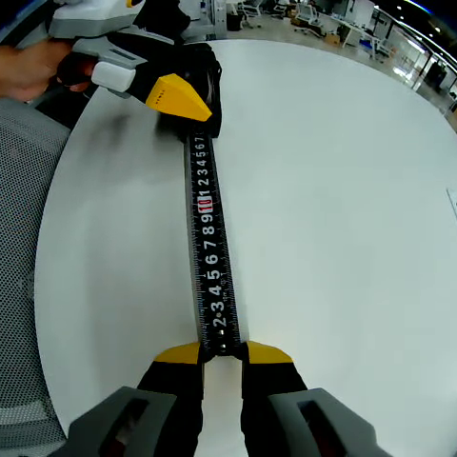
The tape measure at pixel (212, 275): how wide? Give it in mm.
22 mm
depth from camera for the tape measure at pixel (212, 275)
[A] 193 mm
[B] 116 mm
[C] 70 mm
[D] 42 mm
B
